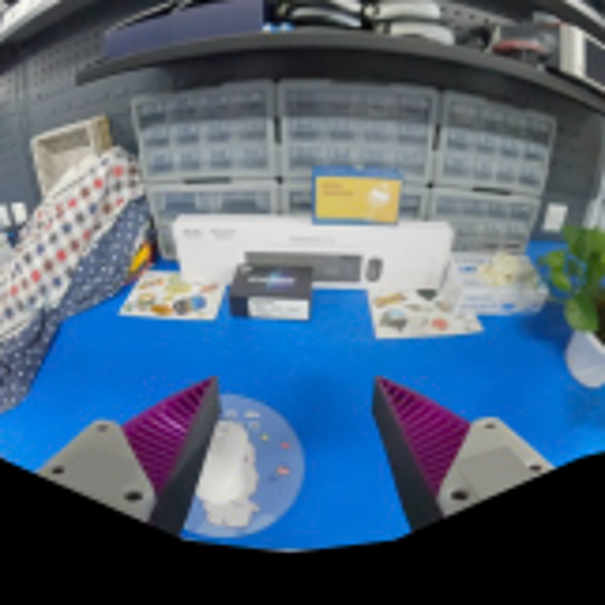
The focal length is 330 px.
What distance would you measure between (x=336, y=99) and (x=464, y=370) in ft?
1.62

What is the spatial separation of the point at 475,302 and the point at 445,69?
1.637 ft

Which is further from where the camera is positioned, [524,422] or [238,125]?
[238,125]

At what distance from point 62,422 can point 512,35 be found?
1043 millimetres

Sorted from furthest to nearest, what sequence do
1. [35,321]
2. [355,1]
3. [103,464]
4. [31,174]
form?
[31,174]
[35,321]
[355,1]
[103,464]

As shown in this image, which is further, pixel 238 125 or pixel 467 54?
pixel 238 125

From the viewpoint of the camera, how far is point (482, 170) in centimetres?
53.2

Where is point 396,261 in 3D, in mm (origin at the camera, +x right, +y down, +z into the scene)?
(177, -74, 597)

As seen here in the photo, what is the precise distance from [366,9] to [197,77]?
1.360ft

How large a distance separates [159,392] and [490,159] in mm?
712

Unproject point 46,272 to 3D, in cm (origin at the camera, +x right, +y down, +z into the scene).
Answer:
(-49.7, -3.8, 49.6)

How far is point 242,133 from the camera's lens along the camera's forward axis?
52.3 centimetres

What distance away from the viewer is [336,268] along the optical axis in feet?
2.02

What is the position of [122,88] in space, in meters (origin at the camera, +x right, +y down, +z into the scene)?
(-0.445, -0.508, 0.586)

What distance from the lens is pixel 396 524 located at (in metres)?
0.31

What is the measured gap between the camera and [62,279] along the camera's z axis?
0.53 meters

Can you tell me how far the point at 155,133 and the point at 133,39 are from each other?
0.20 metres

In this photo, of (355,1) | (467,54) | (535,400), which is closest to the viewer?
(467,54)

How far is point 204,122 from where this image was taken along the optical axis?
511mm

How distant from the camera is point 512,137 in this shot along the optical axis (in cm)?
47.5

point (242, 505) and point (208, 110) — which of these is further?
point (208, 110)

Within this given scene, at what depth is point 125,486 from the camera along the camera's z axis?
6.9cm

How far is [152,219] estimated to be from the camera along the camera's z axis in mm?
663
